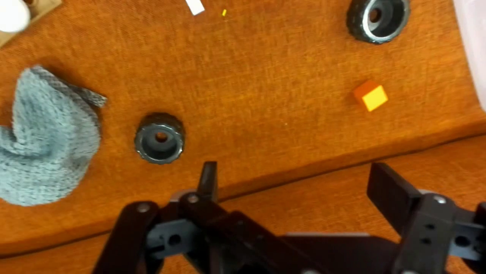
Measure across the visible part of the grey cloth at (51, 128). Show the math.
Actual size: about 14.3 cm
Edges: (23, 206), (68, 85)
Size in the image = sqrt((68 - 23)^2 + (206 - 85)^2) = 129 px
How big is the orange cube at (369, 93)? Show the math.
Actual size: about 3.7 cm
Edges: (362, 83), (378, 107)
Size in the image = sqrt((378 - 362)^2 + (107 - 83)^2) = 29 px
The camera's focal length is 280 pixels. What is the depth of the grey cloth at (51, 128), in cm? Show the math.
Depth = focal length * actual size / size in the image = 280 * 14.3 / 129 = 31.0 cm
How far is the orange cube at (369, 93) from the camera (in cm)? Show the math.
Depth = focal length * actual size / size in the image = 280 * 3.7 / 29 = 35.7 cm
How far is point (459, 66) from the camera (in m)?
0.368
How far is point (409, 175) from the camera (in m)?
0.394
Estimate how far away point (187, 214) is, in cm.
10.7
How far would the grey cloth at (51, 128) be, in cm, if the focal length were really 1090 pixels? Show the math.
Depth = focal length * actual size / size in the image = 1090 * 14.3 / 129 = 120.8 cm
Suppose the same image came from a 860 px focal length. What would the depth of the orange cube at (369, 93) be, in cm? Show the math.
Depth = focal length * actual size / size in the image = 860 * 3.7 / 29 = 109.7 cm
